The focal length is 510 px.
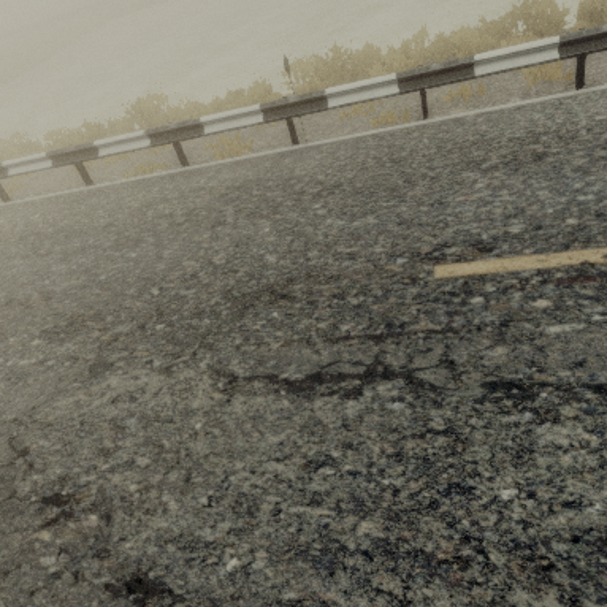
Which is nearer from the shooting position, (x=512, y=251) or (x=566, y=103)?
(x=512, y=251)

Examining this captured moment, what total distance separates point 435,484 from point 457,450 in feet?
0.87

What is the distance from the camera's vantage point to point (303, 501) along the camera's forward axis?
3.32 m

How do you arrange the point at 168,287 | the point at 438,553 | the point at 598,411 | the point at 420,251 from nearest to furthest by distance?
the point at 438,553, the point at 598,411, the point at 420,251, the point at 168,287

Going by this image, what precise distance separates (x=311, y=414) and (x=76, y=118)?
53.2 feet

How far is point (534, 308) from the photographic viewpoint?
399cm

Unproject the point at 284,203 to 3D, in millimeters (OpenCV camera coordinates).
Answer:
(-256, -1273, 6311)

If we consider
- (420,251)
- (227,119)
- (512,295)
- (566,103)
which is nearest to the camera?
(512,295)

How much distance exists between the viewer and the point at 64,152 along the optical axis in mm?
8369

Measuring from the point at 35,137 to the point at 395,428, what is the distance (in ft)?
54.1

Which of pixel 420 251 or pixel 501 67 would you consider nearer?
pixel 420 251

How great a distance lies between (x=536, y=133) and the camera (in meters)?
6.08

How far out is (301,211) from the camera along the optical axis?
6.03 m

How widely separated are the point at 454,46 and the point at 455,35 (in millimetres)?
1030

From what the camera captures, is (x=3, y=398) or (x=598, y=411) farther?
(x=3, y=398)

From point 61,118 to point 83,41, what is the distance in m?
16.6

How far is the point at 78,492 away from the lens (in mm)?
3798

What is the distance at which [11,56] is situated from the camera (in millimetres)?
28511

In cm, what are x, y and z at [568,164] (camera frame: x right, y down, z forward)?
(273, -147, 537)

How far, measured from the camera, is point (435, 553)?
2922mm

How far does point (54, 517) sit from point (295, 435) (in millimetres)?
1867

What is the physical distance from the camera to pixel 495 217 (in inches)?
195
